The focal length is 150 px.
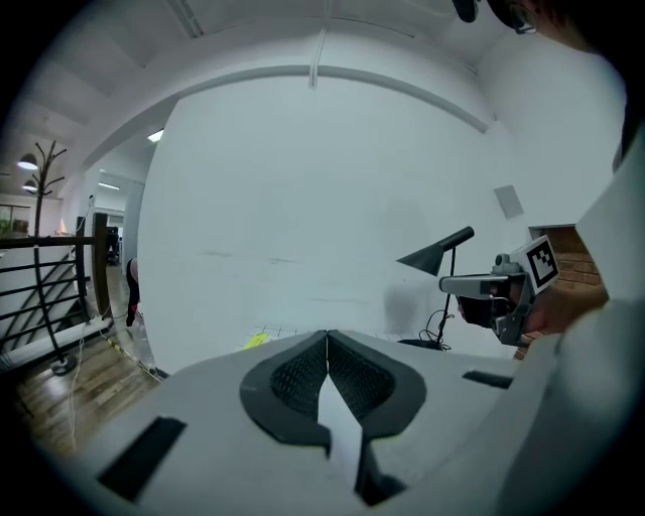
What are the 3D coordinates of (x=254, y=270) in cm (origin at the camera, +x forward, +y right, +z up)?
(63.3, -30.6, -6.4)

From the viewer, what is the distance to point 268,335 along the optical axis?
544 mm

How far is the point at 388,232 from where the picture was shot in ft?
2.098

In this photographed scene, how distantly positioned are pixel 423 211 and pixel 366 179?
31.6 cm

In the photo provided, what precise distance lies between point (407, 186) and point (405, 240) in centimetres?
25.7

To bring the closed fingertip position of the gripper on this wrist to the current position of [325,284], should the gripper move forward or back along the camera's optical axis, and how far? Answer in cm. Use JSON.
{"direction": "forward", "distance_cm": 53.3}

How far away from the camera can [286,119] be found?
0.596m

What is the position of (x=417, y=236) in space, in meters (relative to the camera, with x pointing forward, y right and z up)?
(0.644, 0.439, 0.093)

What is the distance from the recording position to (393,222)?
25.10 inches

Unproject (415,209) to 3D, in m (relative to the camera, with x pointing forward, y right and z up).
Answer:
(0.637, 0.432, 0.222)

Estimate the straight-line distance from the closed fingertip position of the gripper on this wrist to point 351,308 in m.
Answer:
0.580

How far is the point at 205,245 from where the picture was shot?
0.623 meters

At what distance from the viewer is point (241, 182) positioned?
611mm

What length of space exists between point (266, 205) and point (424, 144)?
876 mm

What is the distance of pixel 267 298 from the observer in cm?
63.9

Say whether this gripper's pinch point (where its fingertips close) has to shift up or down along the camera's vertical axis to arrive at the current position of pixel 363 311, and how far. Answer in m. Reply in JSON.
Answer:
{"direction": "down", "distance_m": 0.199}

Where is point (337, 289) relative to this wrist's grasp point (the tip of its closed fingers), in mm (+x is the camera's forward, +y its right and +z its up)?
(535, 49, -92)

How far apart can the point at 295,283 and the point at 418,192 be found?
715 millimetres

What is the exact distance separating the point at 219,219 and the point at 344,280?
0.640 meters

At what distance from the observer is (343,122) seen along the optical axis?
0.604 metres

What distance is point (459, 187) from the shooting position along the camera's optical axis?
63.6cm

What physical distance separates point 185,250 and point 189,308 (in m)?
0.314
